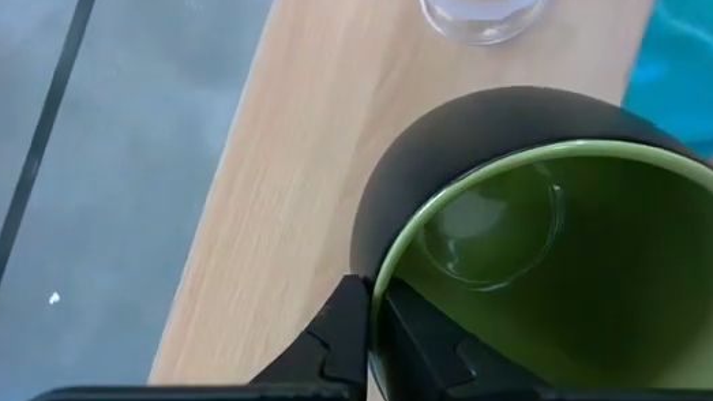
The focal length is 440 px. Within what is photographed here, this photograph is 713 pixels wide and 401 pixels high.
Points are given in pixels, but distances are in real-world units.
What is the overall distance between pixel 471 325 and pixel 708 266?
6.8cm

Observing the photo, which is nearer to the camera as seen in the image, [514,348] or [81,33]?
[514,348]

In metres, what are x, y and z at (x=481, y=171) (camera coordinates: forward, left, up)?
(0.087, -0.024, 0.006)

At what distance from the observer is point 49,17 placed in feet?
4.582

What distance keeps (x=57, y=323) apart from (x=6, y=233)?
0.355 m

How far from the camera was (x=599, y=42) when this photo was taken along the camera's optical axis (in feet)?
0.745

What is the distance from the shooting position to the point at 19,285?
1314 millimetres

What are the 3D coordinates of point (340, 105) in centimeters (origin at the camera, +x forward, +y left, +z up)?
(23.4, 0.9, 4.9)

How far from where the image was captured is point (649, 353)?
0.405 feet

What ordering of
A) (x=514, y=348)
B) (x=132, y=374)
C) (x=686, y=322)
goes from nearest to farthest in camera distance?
1. (x=686, y=322)
2. (x=514, y=348)
3. (x=132, y=374)

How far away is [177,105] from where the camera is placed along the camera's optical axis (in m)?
1.277

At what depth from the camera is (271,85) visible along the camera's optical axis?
9.22 inches

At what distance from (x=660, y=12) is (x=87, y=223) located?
1.427 m

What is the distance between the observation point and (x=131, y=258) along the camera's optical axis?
126.1 centimetres

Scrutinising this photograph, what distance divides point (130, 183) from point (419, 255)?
131.9 centimetres

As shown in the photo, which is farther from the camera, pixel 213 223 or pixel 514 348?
pixel 213 223

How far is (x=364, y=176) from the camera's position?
0.771 feet
